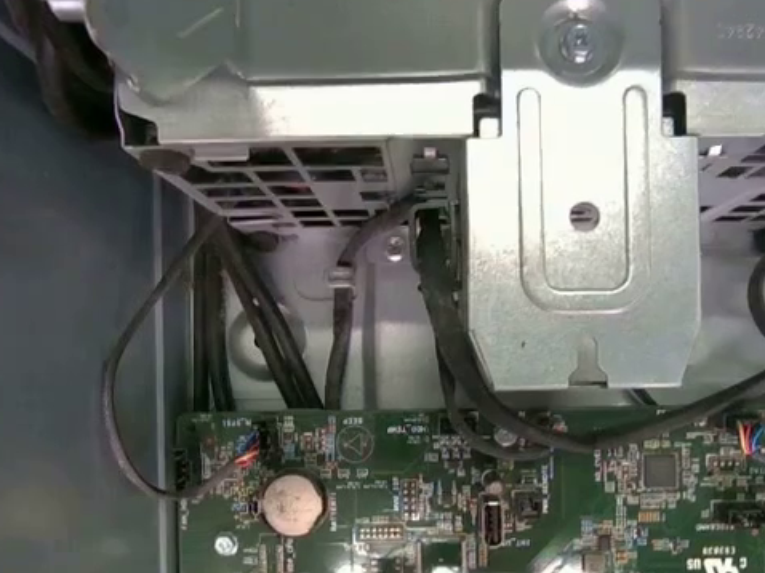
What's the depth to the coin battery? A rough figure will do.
approx. 207 mm
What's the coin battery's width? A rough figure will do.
approx. 22 mm
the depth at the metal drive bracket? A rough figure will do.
approx. 133 mm
